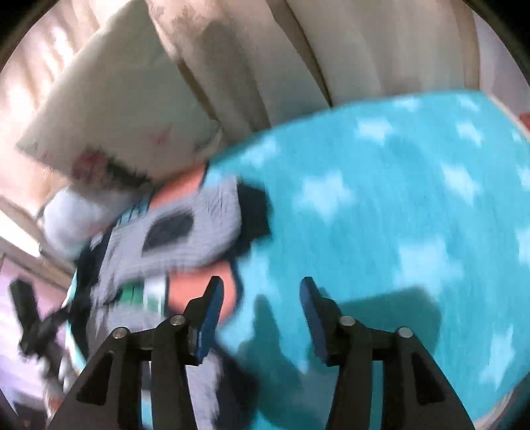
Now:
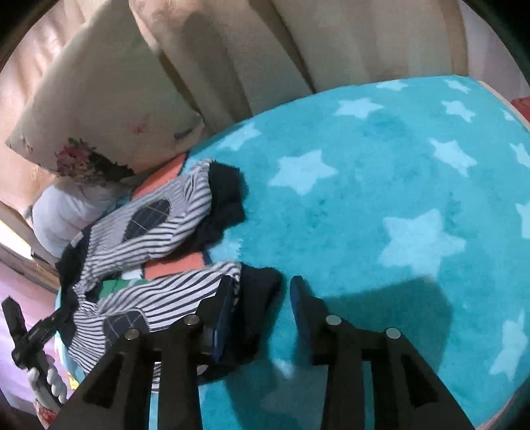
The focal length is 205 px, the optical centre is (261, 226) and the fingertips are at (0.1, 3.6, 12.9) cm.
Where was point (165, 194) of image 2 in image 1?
[189, 208]
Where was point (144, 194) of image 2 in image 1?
[165, 204]
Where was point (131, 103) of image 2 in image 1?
[151, 114]
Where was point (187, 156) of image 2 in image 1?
[207, 167]
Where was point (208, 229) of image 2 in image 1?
[236, 246]
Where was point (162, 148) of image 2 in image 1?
[181, 157]
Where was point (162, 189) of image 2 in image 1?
[185, 201]
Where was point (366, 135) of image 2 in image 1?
[383, 158]
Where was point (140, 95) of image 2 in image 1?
[160, 107]
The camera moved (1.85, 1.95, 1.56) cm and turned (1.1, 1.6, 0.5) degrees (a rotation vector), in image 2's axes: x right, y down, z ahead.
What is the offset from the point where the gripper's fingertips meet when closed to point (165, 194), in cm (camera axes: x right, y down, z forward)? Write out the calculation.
In image 1: (189, 208)
Lens distortion: too large to triangulate
Depth ≈ 24.3 cm
Right of the camera ≈ -12.4 cm
Down from the camera ≈ -4.1 cm
From the fingertips = (right, down, depth) - fingertips = (-12.4, -4.1, 24.3) - (0.1, 3.6, 12.9) = (-12.5, -7.7, 11.4) cm
Between the fingers? no
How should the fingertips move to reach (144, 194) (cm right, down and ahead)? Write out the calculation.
In image 1: (165, 204)
Lens distortion: too large to triangulate
Depth ≈ 27.3 cm
Right of the camera ≈ -17.9 cm
Down from the camera ≈ -4.8 cm
From the fingertips = (right, down, depth) - fingertips = (-17.9, -4.8, 27.3) - (0.1, 3.6, 12.9) = (-18.0, -8.4, 14.4) cm
Between the fingers? no
